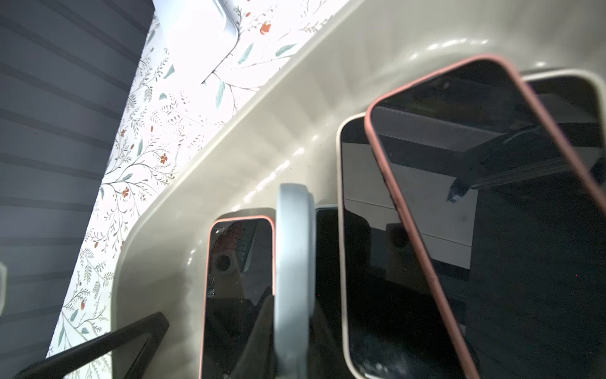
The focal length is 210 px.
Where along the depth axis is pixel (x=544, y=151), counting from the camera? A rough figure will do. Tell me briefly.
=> Close to 4 inches.
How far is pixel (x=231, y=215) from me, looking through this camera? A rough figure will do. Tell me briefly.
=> 8 inches from the camera.
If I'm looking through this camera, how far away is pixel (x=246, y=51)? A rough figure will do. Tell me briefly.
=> Approximately 10 inches.
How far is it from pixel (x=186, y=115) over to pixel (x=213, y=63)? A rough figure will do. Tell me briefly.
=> Around 3 inches, point to point.
